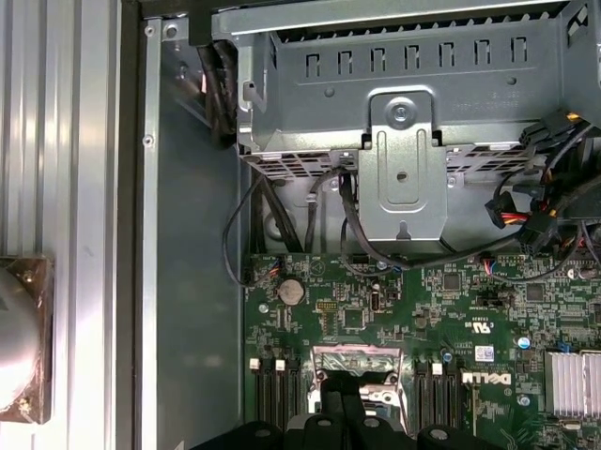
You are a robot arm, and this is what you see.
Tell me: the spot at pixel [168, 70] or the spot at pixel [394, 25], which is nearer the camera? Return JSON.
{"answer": "spot at pixel [168, 70]"}

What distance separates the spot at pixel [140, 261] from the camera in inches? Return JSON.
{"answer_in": 6.2}

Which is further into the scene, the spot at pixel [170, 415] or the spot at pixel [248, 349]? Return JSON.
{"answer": "spot at pixel [248, 349]"}

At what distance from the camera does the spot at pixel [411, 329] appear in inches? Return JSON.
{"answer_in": 11.2}

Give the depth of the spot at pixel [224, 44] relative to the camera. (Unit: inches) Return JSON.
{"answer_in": 7.2}

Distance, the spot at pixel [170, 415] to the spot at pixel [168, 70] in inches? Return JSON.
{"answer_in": 6.8}

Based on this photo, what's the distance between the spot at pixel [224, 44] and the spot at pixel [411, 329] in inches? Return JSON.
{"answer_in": 9.1}

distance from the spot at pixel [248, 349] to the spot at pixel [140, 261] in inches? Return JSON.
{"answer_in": 6.7}

